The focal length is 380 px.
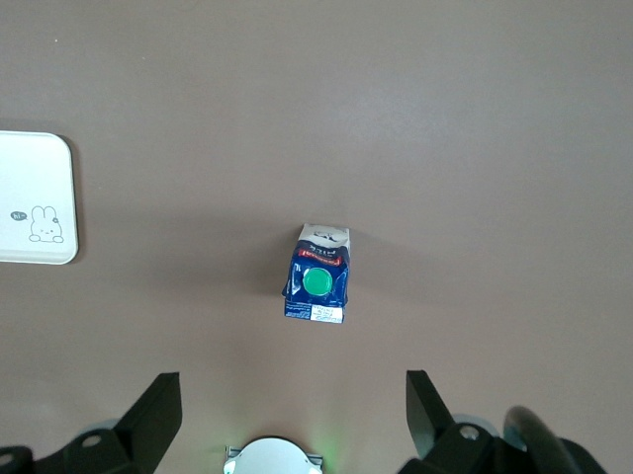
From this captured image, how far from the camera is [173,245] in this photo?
654 mm

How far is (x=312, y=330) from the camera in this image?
67.9 cm

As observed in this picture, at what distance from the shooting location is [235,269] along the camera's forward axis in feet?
2.165

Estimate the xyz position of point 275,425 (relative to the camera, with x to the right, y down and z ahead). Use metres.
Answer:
(-0.082, 0.354, 0.721)

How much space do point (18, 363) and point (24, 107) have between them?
46.6 cm

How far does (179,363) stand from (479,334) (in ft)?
1.780

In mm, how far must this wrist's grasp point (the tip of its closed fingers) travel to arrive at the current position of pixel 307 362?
554

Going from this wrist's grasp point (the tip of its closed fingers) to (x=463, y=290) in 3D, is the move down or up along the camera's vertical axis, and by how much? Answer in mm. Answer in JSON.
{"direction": "down", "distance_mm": 30}

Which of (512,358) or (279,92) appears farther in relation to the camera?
(512,358)

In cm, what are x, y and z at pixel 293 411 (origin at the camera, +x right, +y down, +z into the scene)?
(-4.7, 32.4, 71.3)

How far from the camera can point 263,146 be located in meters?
0.616

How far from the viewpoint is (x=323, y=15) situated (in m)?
0.573

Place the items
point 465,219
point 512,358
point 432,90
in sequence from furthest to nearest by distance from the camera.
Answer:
point 512,358, point 465,219, point 432,90

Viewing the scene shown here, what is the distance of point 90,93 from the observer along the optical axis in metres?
0.607

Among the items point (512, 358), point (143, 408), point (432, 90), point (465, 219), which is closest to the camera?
point (143, 408)

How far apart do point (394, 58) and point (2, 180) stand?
673 mm

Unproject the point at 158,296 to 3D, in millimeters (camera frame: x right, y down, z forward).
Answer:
(-283, 103, 674)

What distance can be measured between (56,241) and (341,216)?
491mm

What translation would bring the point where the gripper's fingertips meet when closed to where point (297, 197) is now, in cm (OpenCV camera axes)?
(-2.4, -12.8, 46.7)

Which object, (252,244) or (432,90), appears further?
(252,244)

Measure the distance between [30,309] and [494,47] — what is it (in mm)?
900

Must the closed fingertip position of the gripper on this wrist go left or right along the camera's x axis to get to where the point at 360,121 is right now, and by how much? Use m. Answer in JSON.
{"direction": "right", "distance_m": 0.077}

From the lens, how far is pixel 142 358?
70.0 cm

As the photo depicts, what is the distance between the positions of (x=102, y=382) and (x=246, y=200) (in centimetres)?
44.7

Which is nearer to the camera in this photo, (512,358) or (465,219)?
(465,219)

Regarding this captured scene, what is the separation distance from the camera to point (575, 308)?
2.150 ft

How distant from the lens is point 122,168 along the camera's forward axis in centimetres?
63.0
